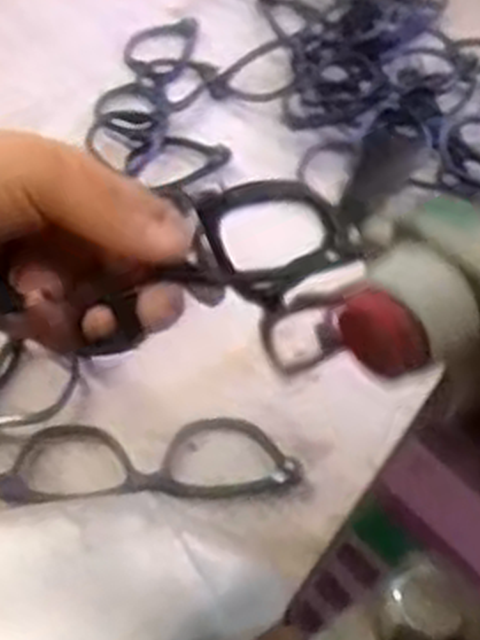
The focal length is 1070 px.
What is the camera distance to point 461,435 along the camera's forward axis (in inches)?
15.59

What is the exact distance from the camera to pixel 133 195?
43.3cm

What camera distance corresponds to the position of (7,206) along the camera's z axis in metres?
0.407

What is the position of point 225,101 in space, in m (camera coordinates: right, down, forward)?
(-0.011, -0.164, 0.797)

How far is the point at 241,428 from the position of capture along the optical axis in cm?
58.8

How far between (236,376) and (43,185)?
0.238m

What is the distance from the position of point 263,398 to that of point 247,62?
31.0 cm

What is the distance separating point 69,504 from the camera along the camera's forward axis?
1.732 feet

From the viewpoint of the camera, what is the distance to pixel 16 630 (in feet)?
1.551

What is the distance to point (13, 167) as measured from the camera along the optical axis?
407 mm

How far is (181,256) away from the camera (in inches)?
16.76

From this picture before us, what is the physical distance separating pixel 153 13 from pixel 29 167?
1.626 feet

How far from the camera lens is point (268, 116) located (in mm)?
803

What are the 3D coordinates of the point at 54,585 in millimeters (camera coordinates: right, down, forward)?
(-86, 123, 490)

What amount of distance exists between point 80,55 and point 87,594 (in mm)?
471

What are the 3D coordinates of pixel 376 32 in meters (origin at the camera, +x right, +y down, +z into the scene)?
(0.102, -0.216, 0.807)
